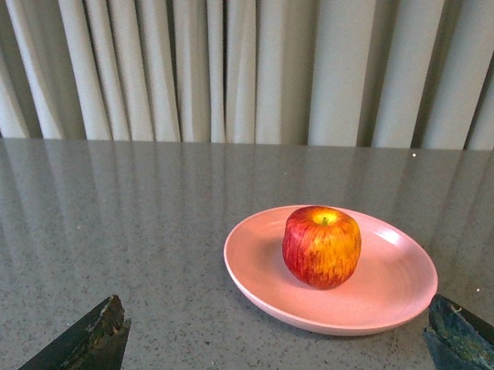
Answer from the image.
How distant is the plate near (393, 286) from the gripper fingertips in centimeters?
26.8 centimeters
How far does the arm still need to advance before the fingertips are even with the apple near (321, 243) in centimeters?
17.1 centimeters
To grab the apple near (321, 243), do I steer left or right?
Right
